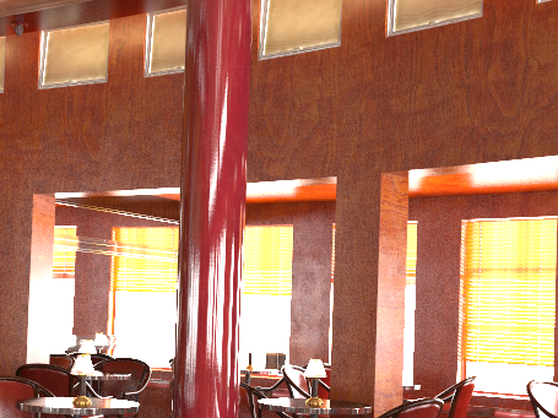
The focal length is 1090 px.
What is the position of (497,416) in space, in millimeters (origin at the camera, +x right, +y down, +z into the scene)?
(1742, 1661, 8761)

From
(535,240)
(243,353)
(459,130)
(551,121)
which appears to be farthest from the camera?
(243,353)

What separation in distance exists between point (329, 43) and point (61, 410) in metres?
2.85

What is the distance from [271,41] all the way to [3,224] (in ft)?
8.58

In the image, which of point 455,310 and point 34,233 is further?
point 455,310

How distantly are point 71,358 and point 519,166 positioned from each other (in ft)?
14.0

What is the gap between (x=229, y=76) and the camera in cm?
332

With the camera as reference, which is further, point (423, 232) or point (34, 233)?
point (423, 232)

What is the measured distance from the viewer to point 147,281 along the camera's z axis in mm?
9719

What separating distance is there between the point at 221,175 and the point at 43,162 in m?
5.03

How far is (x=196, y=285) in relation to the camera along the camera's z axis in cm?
325

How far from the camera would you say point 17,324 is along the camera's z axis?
26.3ft

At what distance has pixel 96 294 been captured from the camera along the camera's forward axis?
9.01 m

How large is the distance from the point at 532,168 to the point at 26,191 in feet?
12.0

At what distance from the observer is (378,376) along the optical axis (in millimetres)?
6271

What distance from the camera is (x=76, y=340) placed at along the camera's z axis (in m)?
8.72

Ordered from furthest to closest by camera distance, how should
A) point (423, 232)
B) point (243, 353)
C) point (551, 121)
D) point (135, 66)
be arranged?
1. point (243, 353)
2. point (423, 232)
3. point (135, 66)
4. point (551, 121)

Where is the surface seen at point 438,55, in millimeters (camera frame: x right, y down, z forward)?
(875, -842, 6162)

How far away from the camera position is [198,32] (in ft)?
11.0

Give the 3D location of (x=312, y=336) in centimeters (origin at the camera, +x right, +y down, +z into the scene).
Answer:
(30, 116, 987)

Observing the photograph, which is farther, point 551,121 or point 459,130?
point 459,130

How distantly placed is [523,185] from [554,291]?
35.6 inches

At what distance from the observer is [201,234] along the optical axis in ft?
10.7
